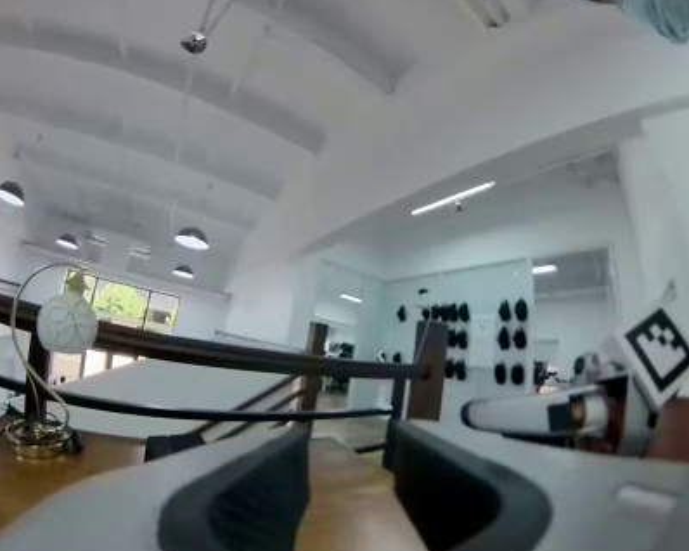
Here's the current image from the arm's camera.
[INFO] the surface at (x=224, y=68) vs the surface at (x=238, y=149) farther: surface at (x=238, y=149)
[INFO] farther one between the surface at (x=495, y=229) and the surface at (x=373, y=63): surface at (x=495, y=229)
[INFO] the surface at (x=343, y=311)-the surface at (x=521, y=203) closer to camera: surface at (x=521, y=203)
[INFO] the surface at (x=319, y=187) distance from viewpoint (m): 3.63
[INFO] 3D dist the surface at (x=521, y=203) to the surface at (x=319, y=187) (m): 3.10
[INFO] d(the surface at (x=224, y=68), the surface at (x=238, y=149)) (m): 1.50
